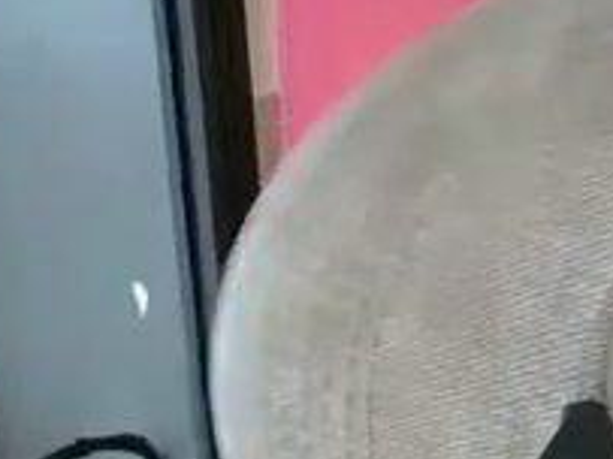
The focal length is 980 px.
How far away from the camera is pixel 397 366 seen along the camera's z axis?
5.01 inches

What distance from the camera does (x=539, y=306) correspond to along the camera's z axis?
10.9 cm

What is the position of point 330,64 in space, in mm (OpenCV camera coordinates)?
(6, -34, 207)

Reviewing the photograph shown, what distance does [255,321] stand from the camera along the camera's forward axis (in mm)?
144

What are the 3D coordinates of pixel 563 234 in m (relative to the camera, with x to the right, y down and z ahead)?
(0.029, 0.000, 0.108)

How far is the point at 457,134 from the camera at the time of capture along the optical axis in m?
0.123

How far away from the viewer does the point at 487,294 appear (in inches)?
4.56

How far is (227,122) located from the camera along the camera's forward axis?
0.324 m

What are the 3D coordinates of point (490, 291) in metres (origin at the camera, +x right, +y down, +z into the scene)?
(0.022, 0.007, 0.115)

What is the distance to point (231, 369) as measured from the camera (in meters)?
0.149

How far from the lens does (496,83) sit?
120 mm

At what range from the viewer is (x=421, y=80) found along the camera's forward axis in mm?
129

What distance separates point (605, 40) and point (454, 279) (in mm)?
34
